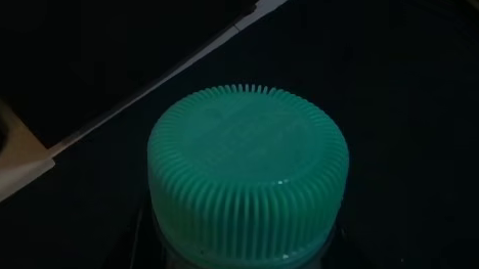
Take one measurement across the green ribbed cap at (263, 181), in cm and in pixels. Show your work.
Real size ≈ 3.2 cm
Endpoints: (149, 181), (345, 181)
Size in pixels = 345 - 149 = 196 px
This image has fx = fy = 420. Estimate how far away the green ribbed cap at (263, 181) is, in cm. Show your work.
Distance from the camera = focal length × real size / size in pixels = 420 × 3.2 / 196 = 6.9 cm
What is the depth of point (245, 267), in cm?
6.3
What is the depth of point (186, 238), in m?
0.06
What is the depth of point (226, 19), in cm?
63.2
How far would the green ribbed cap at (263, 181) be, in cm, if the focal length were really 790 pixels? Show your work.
Distance from the camera = focal length × real size / size in pixels = 790 × 3.2 / 196 = 12.9 cm
